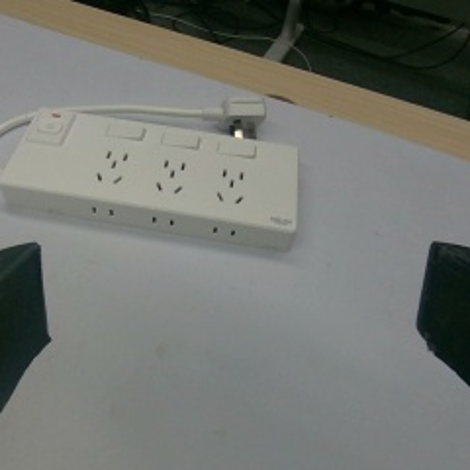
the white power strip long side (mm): 210
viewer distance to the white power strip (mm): 310
